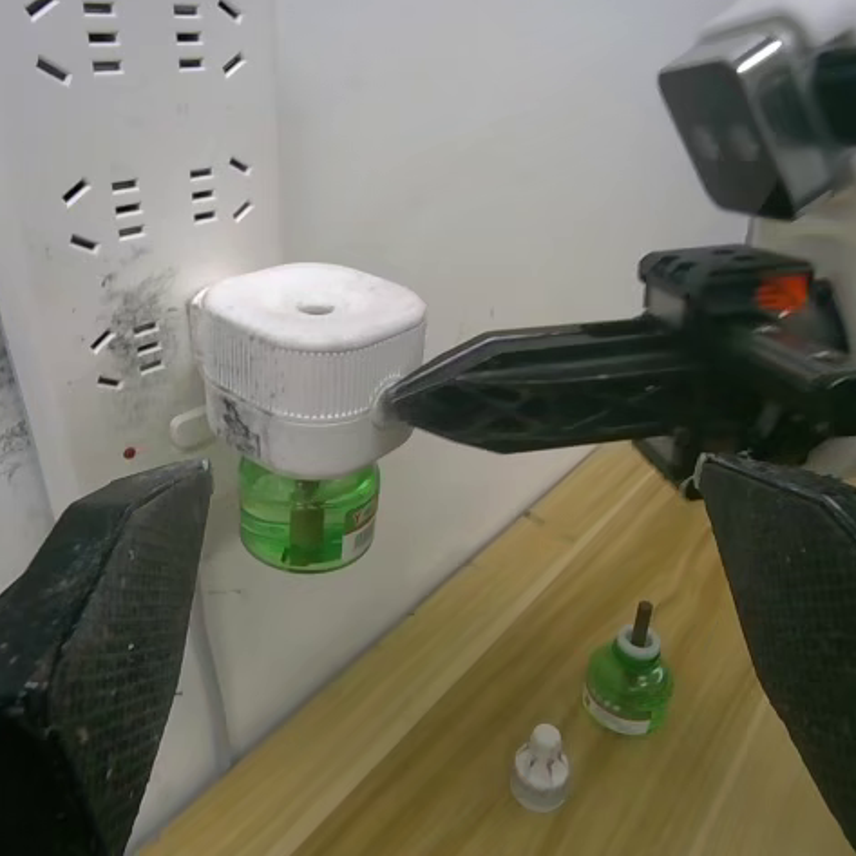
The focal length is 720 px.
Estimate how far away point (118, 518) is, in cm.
7.4
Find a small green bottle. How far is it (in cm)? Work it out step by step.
Position in the image: (627, 675)
Opposite edges: (621, 734), (643, 601)
Apparent size = sqrt((643 - 621)**2 + (734 - 601)**2) = 135 px
Physical size ~ 7.3 cm
Distance = focal length * physical size / apparent size = 720 * 7.3 / 135 = 38.9 cm
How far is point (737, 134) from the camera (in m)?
0.15
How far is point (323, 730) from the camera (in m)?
0.40
